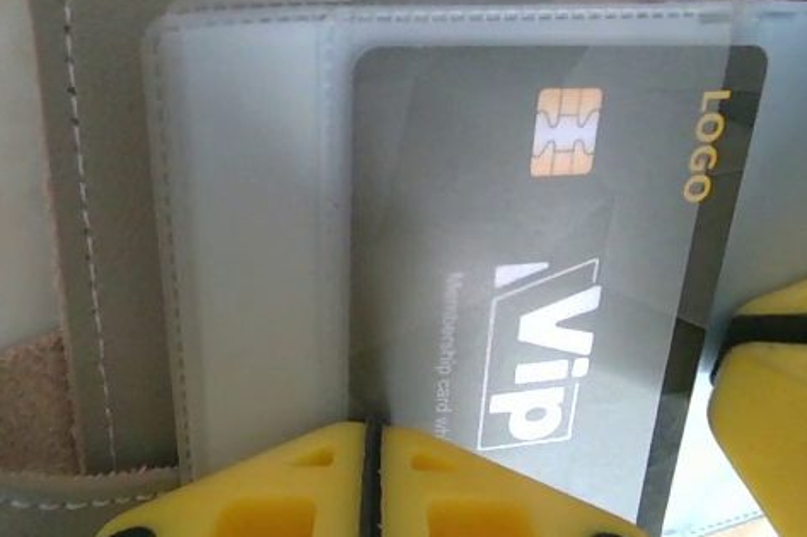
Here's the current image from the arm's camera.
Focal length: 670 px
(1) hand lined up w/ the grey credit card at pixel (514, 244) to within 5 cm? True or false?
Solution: true
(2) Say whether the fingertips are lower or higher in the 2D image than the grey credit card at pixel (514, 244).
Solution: lower
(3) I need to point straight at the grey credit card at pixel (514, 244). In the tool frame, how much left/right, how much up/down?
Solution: right by 1.9 cm / up by 3.0 cm
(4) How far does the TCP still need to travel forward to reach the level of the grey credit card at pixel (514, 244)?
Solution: approx. 0.8 cm
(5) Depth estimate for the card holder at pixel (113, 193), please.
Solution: approx. 7.1 cm
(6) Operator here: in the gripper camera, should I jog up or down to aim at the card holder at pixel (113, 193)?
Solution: up
